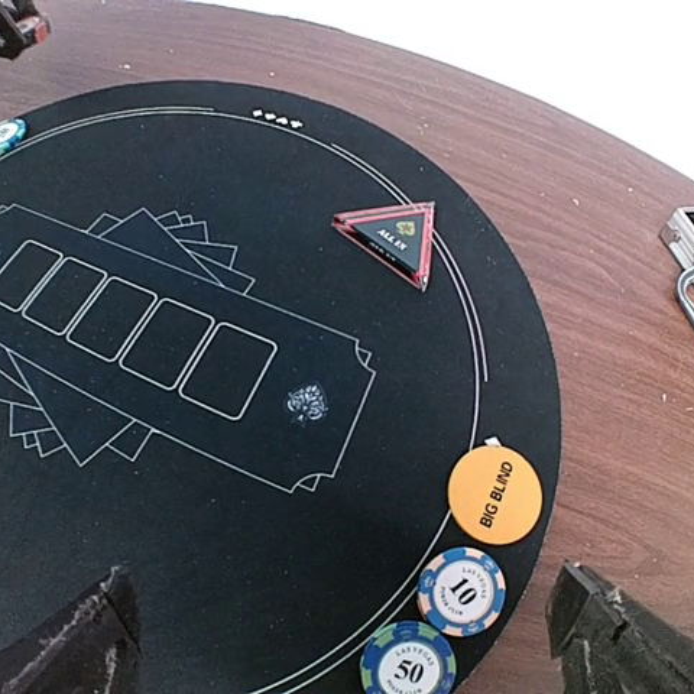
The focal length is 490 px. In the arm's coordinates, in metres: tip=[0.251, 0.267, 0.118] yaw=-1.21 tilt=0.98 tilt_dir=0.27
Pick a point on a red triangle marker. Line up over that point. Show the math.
Red triangle marker: at (396, 234)
Where the gripper would land: (317, 613)
Error right in the picture ≈ 0.044 m
Error up in the picture ≈ 0.205 m
Picture right, in the arm's axes = (cos(yaw), sin(yaw)) = (cos(-1.21), sin(-1.21)) = (0.353, -0.936)
Picture up, in the arm's axes = (-sin(yaw), cos(yaw)) = (0.936, 0.353)
Move = error right × picture right + error up × picture up = 0.044 × (0.353, -0.936) + 0.205 × (0.936, 0.353) = (0.207, 0.031) m
Target = tip + move = (0.251, 0.267) + (0.207, 0.031) = (0.458, 0.298) m
Distance to move = √(0.207² + 0.031²) = 0.209 m
Lined up to begin with (within 0.02 m)? 0.209 ≥ 0.02, so no
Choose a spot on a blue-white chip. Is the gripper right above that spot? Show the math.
Blue-white chip: at (460, 586)
Where the gripper would land: (317, 613)
Error right in the picture ≈ 0.061 m
Error up in the picture ≈ 0.010 m
Picture right, in the arm's axes = (cos(yaw), sin(yaw)) = (cos(-1.21), sin(-1.21)) = (0.353, -0.936)
Picture up, in the arm's axes = (-sin(yaw), cos(yaw)) = (0.936, 0.353)
Move = error right × picture right + error up × picture up = 0.061 × (0.353, -0.936) + 0.010 × (0.936, 0.353) = (0.031, -0.054) m
Target = tip + move = (0.251, 0.267) + (0.031, -0.054) = (0.282, 0.213) m
Distance to move = √(0.031² + (-0.054)²) = 0.062 m
Lined up (within 0.02 m)? 0.062 ≥ 0.02, so no
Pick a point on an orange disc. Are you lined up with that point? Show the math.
Orange disc: at (496, 490)
Where the gripper would land: (317, 613)
Error right in the picture ≈ 0.084 m
Error up in the picture ≈ 0.054 m
Picture right, in the arm's axes = (cos(yaw), sin(yaw)) = (cos(-1.21), sin(-1.21)) = (0.353, -0.936)
Picture up, in the arm's axes = (-sin(yaw), cos(yaw)) = (0.936, 0.353)
Move = error right × picture right + error up × picture up = 0.084 × (0.353, -0.936) + 0.054 × (0.936, 0.353) = (0.080, -0.060) m
Target = tip + move = (0.251, 0.267) + (0.080, -0.060) = (0.331, 0.207) m
Distance to move = √(0.080² + (-0.060)²) = 0.100 m
Lined up (within 0.02 m)? 0.100 ≥ 0.02, so no
